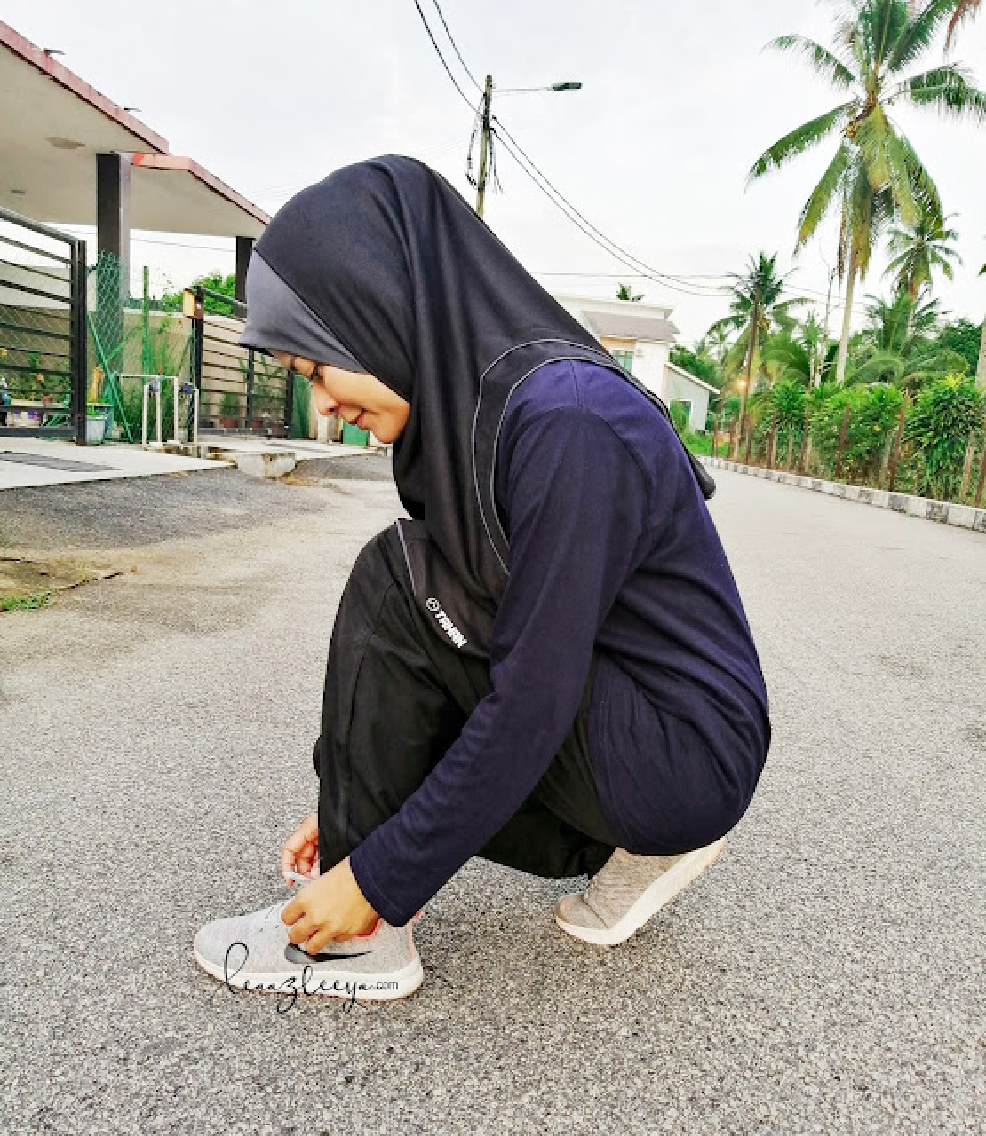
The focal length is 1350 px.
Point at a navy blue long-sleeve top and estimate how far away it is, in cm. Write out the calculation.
Position in the image: (569, 606)
Endpoints: (404, 920), (665, 419)
Apparent span = sqrt((665 - 404)**2 + (920 - 419)**2) = 565 px
Real span ~ 58.9 cm
Distance from the camera = focal length * real span / apparent span = 1350 * 58.9 / 565 = 140.7 cm
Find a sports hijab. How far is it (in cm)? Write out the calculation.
Position in the image: (421, 334)
Endpoints: (329, 174), (503, 583)
Apparent span = sqrt((503 - 329)**2 + (583 - 174)**2) = 444 px
Real span ~ 49.0 cm
Distance from the camera = focal length * real span / apparent span = 1350 * 49.0 / 444 = 149.0 cm
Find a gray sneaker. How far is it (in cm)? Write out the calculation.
Position in the image: (301, 970)
Endpoints: (194, 946), (421, 971)
Apparent span = sqrt((421 - 194)**2 + (971 - 946)**2) = 228 px
Real span ~ 27.5 cm
Distance from the camera = focal length * real span / apparent span = 1350 * 27.5 / 228 = 162.8 cm
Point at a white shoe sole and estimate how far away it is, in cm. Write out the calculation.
Position in the image: (329, 982)
Endpoints: (203, 970), (418, 986)
Apparent span = sqrt((418 - 203)**2 + (986 - 970)**2) = 216 px
Real span ~ 25.8 cm
Distance from the camera = focal length * real span / apparent span = 1350 * 25.8 / 216 = 161.2 cm
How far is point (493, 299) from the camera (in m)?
1.48
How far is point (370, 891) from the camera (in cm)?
145.5
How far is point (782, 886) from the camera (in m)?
1.99
